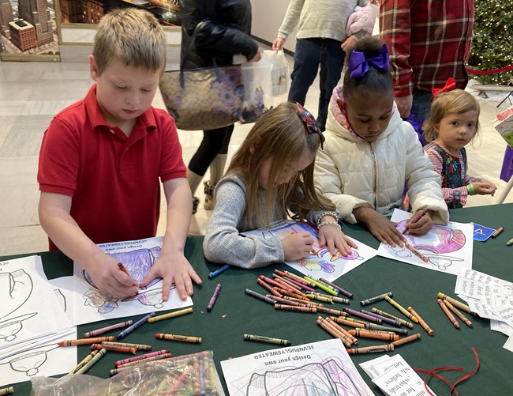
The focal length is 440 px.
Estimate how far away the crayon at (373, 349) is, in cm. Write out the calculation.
Edges: (347, 352), (394, 347)
Physical size ≈ 9.7 cm
Size in pixels = √((394 − 347)² + (352 − 347)²) = 47 px
Depth = focal length × physical size ÷ size in pixels = 440 × 9.7 ÷ 47 = 90.8 cm
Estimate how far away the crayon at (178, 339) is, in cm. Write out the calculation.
Edges: (154, 335), (202, 341)
Physical size ≈ 9.7 cm
Size in pixels = √((202 − 154)² + (341 − 335)²) = 48 px
Depth = focal length × physical size ÷ size in pixels = 440 × 9.7 ÷ 48 = 88.9 cm
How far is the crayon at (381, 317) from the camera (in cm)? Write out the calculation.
Edges: (360, 311), (401, 325)
Physical size ≈ 9.7 cm
Size in pixels = √((401 − 360)² + (325 − 311)²) = 43 px
Depth = focal length × physical size ÷ size in pixels = 440 × 9.7 ÷ 43 = 99.3 cm
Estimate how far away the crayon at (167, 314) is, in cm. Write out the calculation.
Edges: (147, 321), (193, 309)
Physical size ≈ 10.3 cm
Size in pixels = √((193 − 147)² + (321 − 309)²) = 48 px
Depth = focal length × physical size ÷ size in pixels = 440 × 10.3 ÷ 48 = 94.4 cm
